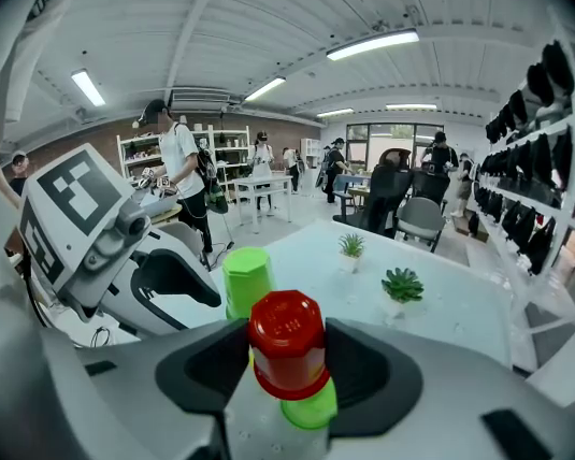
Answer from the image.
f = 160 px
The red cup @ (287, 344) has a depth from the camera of 7.5 cm.
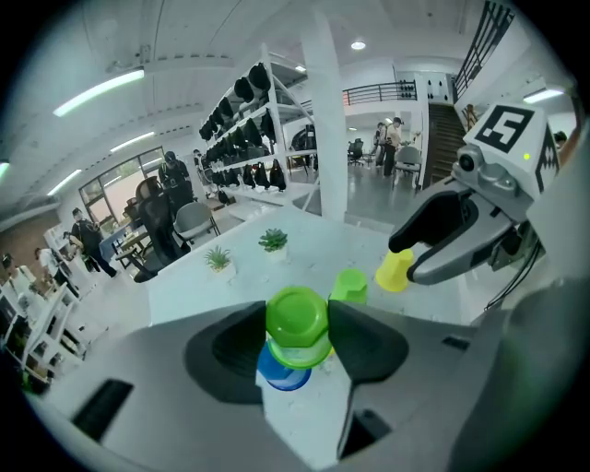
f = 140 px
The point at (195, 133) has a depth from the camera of 345.8 cm.
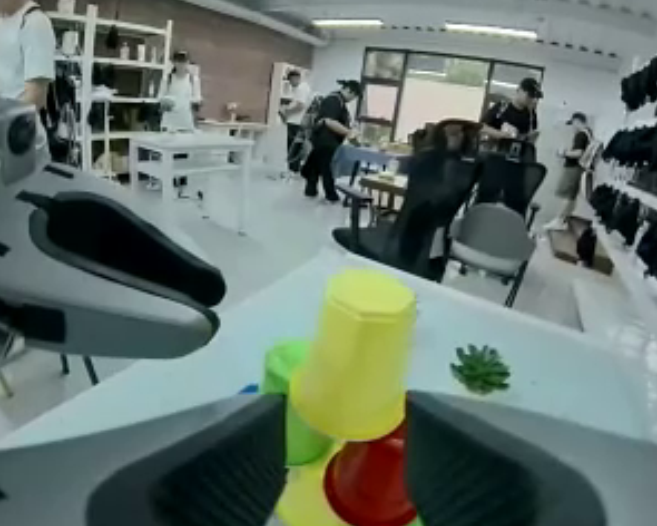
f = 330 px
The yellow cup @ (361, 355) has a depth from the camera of 16.4 cm.
